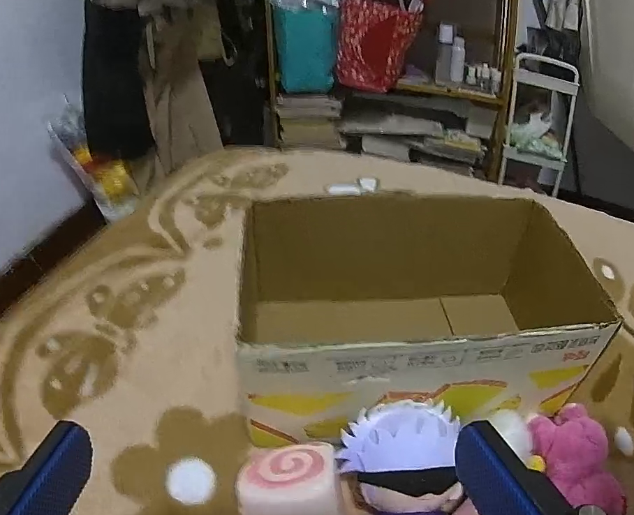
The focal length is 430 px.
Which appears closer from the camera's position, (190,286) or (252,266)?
(252,266)

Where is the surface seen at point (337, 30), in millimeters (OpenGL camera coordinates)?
(67, 609, -1042)

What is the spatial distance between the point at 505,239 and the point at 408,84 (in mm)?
918

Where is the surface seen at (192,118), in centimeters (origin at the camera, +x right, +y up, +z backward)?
(-35.3, 41.3, -117.8)

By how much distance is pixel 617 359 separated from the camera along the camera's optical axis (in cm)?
33.7

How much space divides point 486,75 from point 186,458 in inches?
49.14

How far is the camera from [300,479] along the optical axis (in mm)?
186

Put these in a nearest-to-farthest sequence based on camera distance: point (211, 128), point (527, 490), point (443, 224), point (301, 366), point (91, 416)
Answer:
1. point (527, 490)
2. point (301, 366)
3. point (91, 416)
4. point (443, 224)
5. point (211, 128)

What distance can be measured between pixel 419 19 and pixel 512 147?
0.434 meters

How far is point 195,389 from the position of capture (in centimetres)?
31.0

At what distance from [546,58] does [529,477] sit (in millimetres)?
1212

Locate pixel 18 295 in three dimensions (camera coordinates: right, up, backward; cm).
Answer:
(-88.1, -9.4, -105.6)

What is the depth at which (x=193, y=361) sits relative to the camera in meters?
0.332

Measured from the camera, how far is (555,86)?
984 mm

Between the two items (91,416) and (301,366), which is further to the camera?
(91,416)

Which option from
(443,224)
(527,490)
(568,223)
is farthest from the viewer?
(568,223)

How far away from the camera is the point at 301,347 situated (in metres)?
0.204

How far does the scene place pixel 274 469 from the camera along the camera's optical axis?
20.2cm

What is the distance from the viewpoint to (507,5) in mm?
965

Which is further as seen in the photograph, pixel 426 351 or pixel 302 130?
pixel 302 130

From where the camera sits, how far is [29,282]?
3.584 ft

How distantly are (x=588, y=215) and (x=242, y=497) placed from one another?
2.090ft

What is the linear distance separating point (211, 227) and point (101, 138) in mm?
783
